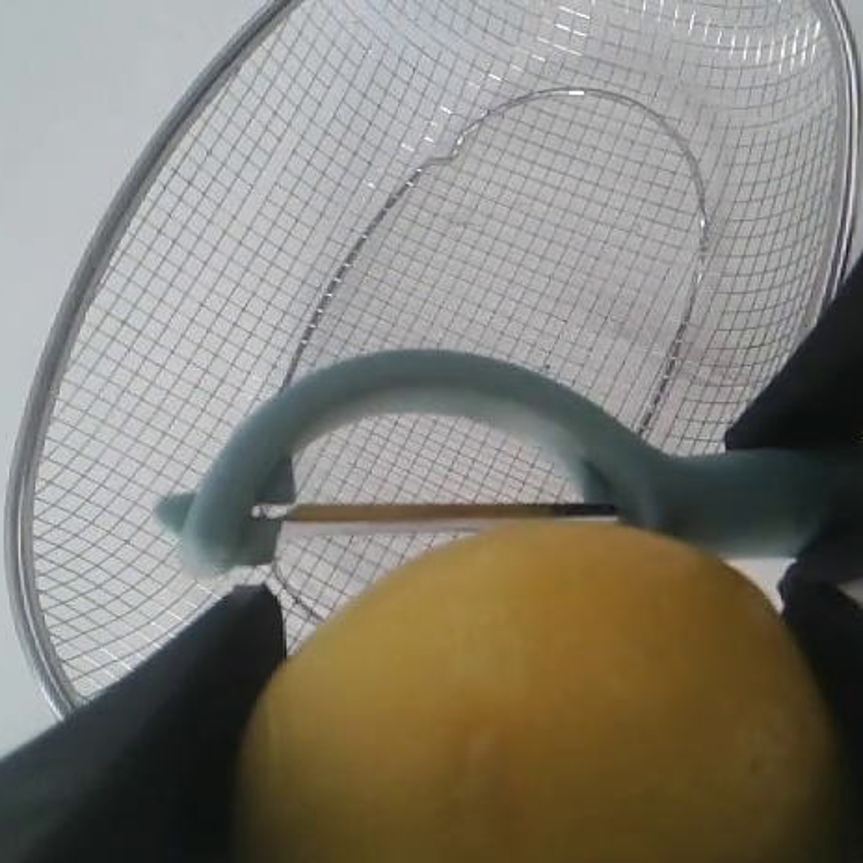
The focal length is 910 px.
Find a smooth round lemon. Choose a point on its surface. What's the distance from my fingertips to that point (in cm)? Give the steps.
Where the fingertips would meet: at (534, 649), depth: about 12.0 cm
Smooth round lemon: at (555, 707), depth: about 8.0 cm
Ahead = object depth - fingertip depth = 8.0 - 12.0 = -4.0 cm
Right of the fingertips: about 0.1 cm
Down from the fingertips: about -0.6 cm
Total distance = sqrt(ahead^2 + right^2 + down^2) = sqrt((-4.0)^2 + 0.1^2 + (-0.6)^2) = 4.0 cm
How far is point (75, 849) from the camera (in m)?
0.066
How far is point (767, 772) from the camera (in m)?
0.081
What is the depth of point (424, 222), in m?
0.336
